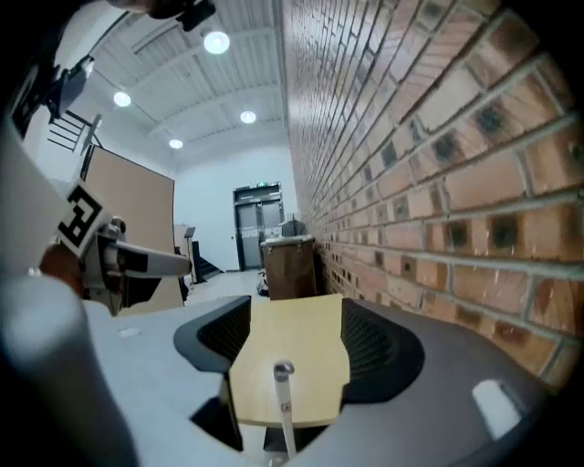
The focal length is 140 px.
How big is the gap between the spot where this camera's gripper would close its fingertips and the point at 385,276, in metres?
0.330

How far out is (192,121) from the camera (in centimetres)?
374.7

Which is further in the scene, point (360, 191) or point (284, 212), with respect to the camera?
point (284, 212)

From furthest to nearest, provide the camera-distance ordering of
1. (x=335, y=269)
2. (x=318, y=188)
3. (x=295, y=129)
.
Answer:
(x=295, y=129) > (x=318, y=188) > (x=335, y=269)

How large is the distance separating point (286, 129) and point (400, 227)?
6359 millimetres

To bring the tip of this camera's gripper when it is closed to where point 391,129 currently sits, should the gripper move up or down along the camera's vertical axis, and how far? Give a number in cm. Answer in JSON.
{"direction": "up", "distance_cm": 26.4}

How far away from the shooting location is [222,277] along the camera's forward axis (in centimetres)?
433.8

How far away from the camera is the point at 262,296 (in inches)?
100.63

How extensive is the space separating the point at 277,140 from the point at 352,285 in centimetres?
600.9

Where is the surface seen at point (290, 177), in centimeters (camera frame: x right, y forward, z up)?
(-15.8, 500.9, 204.8)

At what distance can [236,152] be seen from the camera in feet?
16.361

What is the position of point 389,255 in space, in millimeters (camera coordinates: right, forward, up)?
(233, 299, -60)

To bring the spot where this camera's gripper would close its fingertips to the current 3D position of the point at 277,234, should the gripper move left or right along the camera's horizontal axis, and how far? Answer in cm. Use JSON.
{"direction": "left", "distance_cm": 62.0}

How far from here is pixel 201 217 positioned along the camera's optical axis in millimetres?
4976

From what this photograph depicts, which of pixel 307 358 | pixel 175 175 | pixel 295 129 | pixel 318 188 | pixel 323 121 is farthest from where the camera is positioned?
pixel 175 175

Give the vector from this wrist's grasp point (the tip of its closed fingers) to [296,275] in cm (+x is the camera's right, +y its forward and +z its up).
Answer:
(1.6, 88.7, -27.0)

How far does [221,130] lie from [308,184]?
6.032 meters

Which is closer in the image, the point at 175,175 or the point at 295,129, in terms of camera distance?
the point at 295,129

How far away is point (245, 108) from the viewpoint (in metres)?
3.863

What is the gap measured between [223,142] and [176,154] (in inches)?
100.35

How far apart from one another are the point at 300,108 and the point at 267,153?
4398 millimetres

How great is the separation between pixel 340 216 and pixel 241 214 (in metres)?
5.011

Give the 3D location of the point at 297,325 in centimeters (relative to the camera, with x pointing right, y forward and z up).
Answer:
(1.2, 48.6, -37.2)

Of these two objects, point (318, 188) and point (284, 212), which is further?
point (284, 212)

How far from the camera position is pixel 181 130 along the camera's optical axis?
3.946 meters

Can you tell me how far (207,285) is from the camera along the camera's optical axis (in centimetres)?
350.1

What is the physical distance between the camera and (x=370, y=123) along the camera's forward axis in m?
0.274
